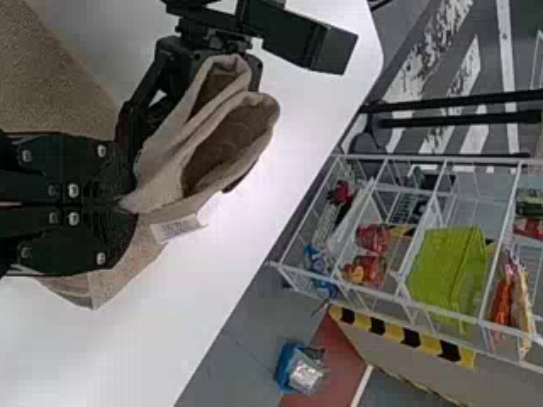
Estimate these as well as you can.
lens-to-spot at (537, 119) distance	1.89m
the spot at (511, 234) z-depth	1.43m
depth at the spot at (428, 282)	1.34m
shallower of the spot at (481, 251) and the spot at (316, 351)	The spot at (481, 251)
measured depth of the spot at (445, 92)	3.38m
